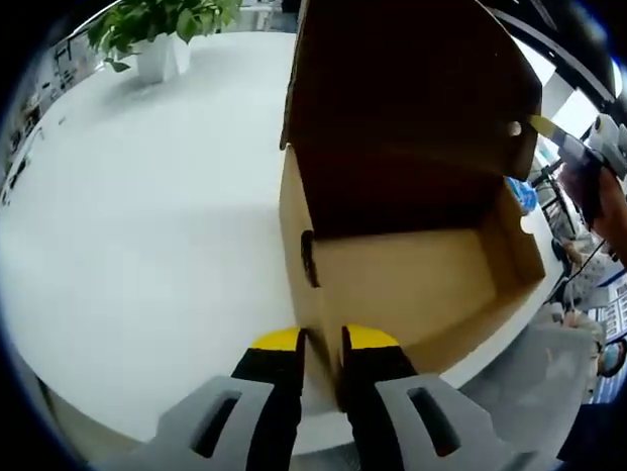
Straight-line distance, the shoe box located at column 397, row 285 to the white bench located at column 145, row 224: 10 inches.
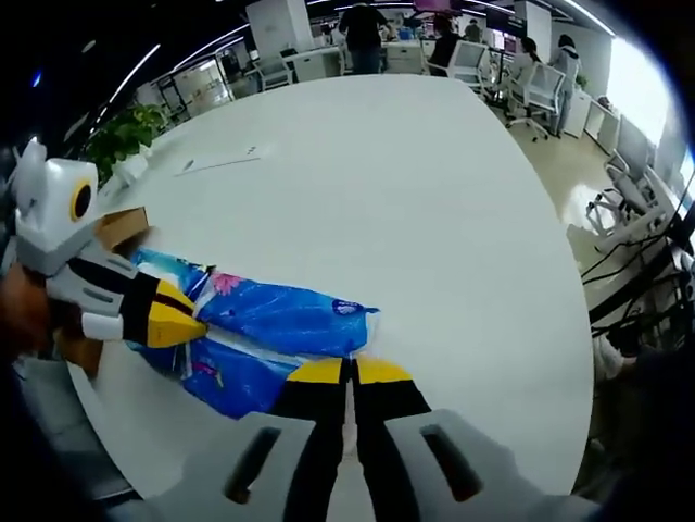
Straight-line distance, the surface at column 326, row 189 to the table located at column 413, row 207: 4 inches.
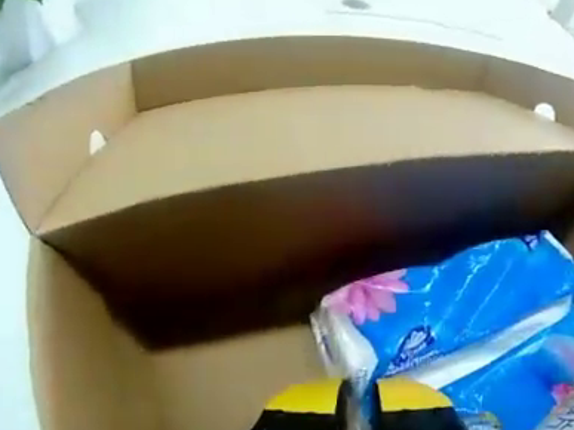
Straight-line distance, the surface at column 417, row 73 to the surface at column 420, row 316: 8 inches.
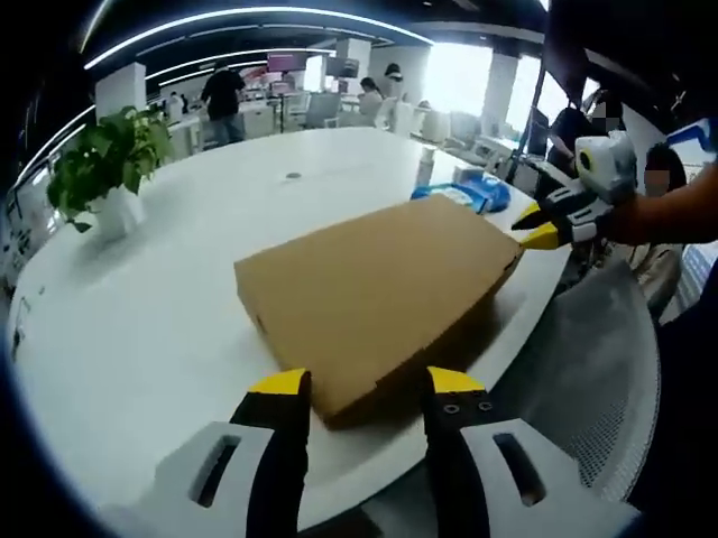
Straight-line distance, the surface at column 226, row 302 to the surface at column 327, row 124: 113 inches.
